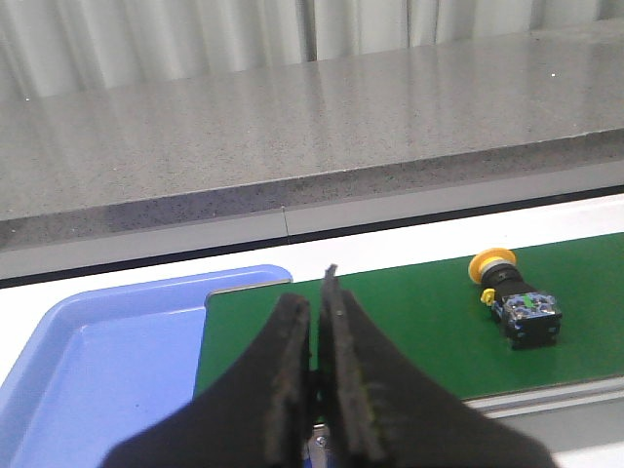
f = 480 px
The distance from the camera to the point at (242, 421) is 5.8 centimetres.
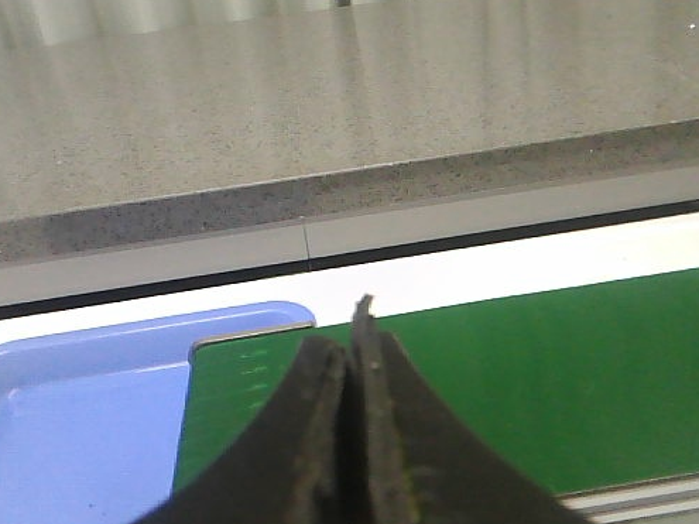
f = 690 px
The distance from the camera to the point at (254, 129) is 67.6 centimetres.
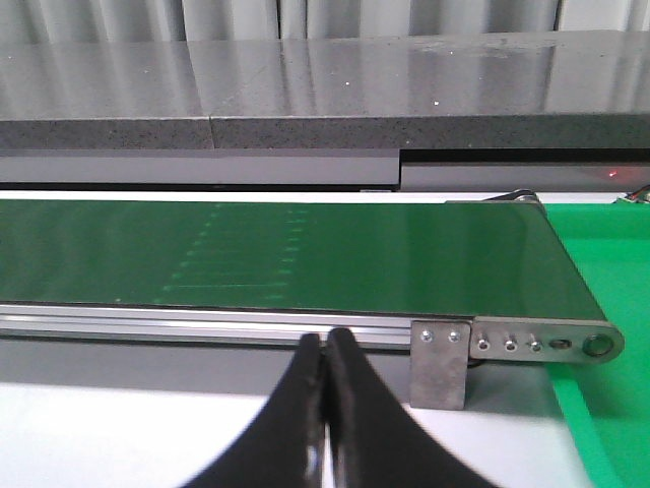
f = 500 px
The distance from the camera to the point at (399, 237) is 36.6 centimetres.
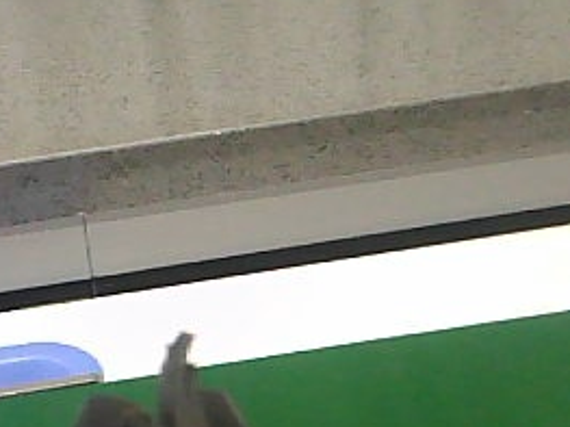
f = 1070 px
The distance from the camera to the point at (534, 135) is 62.0 centimetres.
